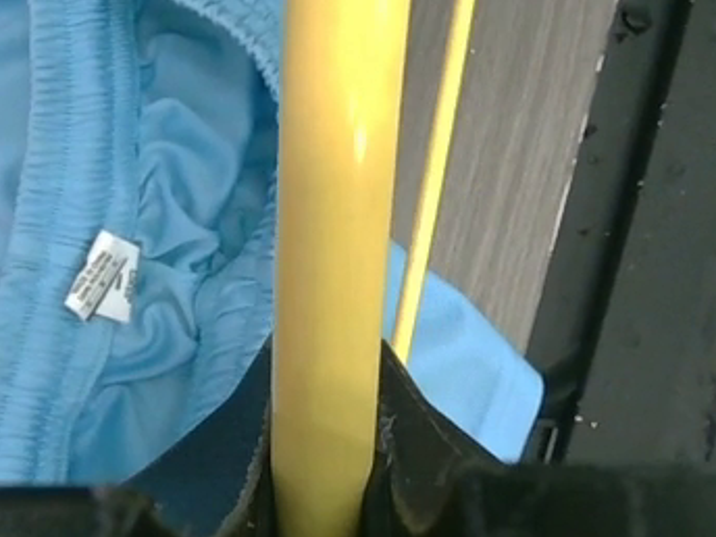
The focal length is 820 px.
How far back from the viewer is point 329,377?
0.083 metres

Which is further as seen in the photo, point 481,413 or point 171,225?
point 481,413

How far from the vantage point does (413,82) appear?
361 mm

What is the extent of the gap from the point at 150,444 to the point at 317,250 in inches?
10.39

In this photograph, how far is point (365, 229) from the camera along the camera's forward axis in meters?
0.079

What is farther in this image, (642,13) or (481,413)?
(642,13)

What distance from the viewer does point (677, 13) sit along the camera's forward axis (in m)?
0.381

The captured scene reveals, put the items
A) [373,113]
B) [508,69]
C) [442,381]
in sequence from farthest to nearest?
[508,69]
[442,381]
[373,113]

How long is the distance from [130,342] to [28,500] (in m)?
0.292

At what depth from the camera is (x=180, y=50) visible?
0.332 metres

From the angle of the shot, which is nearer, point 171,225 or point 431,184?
point 171,225

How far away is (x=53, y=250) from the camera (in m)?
0.295

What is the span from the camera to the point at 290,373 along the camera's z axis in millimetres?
84

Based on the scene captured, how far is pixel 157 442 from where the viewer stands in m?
0.321

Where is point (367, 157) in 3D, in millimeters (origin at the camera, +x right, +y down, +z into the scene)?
(1, -10, 76)

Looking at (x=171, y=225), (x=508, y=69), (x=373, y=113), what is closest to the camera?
(x=373, y=113)

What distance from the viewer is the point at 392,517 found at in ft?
0.247

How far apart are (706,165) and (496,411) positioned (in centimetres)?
14.7

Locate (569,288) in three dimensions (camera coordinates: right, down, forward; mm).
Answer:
(94, 9, 365)

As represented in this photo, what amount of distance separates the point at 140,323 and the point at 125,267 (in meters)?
0.023

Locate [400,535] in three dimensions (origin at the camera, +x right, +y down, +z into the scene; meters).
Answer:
(0.003, 0.021, 0.066)

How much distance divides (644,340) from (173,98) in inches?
8.77
